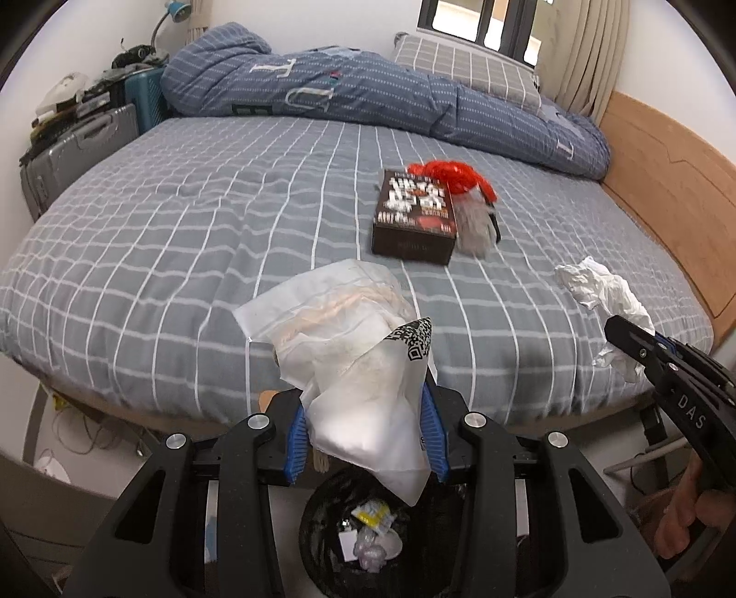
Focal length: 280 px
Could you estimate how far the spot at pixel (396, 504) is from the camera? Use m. Around 0.528 metres.
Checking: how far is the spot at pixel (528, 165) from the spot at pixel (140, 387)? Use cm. Around 123.2 centimetres.
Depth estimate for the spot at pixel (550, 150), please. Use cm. Around 80.6 centimetres.
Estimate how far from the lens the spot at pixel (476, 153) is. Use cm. Around 78.8 centimetres.
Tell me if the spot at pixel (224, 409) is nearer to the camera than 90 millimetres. No.
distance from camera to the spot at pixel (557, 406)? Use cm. Around 24.7 centimetres.
